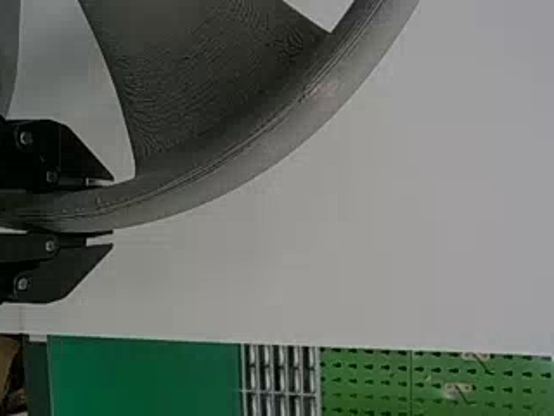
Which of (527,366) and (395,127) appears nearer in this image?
(395,127)

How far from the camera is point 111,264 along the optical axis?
0.340 meters

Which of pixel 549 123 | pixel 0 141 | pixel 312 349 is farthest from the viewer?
pixel 312 349

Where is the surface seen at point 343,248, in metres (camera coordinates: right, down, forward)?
(0.054, 0.033, 0.308)

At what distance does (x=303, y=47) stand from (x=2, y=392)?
0.933 m

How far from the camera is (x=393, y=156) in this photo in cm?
30.1

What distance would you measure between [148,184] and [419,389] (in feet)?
4.219

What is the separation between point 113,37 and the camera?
13.7 cm

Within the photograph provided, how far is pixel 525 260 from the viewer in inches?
11.39

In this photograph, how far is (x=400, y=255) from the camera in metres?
0.302

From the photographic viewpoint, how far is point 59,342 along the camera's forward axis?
370 mm

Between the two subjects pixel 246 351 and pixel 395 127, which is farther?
pixel 246 351

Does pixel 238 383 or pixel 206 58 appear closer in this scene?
pixel 206 58

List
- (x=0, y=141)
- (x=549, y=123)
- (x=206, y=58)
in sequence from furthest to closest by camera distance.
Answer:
(x=549, y=123)
(x=206, y=58)
(x=0, y=141)

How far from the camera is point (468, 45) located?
290 millimetres

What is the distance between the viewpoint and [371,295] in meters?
0.306

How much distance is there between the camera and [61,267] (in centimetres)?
12.1

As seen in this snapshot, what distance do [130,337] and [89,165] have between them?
0.258 m

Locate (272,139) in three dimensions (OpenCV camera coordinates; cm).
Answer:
(-0.1, -2.0, 10.9)

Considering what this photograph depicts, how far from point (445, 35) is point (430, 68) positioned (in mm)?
27

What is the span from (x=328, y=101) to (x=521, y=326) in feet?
0.920

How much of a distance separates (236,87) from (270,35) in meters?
0.021

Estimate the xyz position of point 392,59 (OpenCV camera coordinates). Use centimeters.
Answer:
(9.1, -11.7, 29.9)
